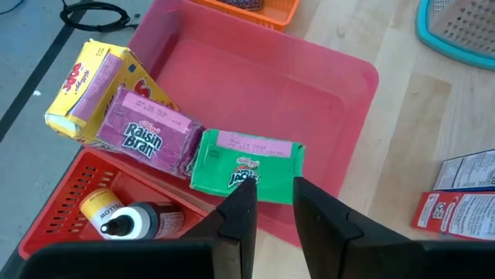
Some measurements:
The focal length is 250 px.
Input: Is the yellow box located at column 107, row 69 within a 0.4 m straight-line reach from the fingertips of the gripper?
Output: Yes.
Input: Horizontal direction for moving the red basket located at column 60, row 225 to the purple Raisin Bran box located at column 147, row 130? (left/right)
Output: right
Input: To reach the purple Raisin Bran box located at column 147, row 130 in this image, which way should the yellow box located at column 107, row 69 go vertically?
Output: down
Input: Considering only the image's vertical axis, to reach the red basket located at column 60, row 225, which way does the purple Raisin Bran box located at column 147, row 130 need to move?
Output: down
